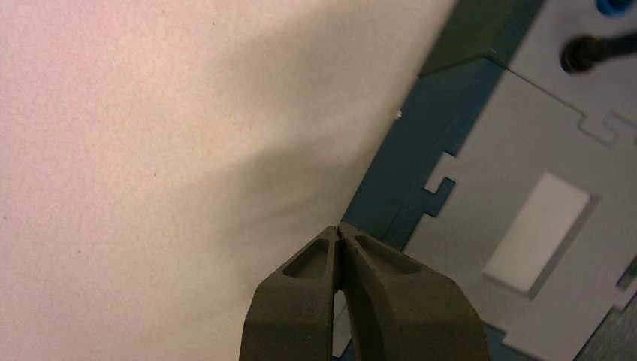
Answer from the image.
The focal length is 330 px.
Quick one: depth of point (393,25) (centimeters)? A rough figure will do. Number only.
17

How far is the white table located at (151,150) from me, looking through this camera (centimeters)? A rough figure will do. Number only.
18

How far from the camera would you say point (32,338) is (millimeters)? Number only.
198

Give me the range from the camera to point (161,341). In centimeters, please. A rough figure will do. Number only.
20

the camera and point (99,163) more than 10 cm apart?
Yes

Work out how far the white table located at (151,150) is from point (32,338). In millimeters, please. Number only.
142

